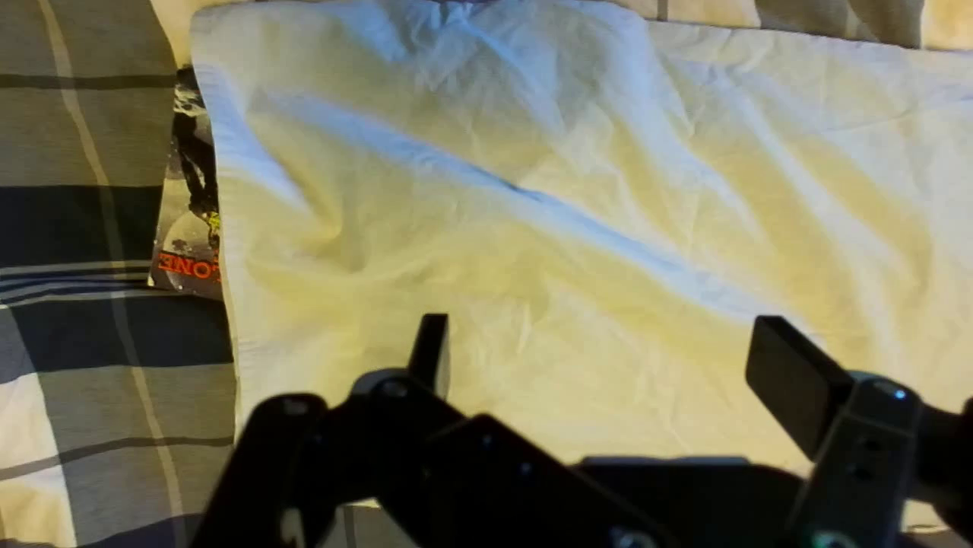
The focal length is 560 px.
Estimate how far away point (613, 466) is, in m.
0.094
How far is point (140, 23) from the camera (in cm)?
41.5
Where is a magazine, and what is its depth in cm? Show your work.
Location: (185, 221)
Endpoints: (176, 73), (185, 294)
Apparent size = sqrt((185 - 176)^2 + (294 - 73)^2) = 221 px
True size: about 16.8 cm
Distance = focal length * true size / apparent size = 560 * 16.8 / 221 = 42.6 cm
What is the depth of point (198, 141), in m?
0.423
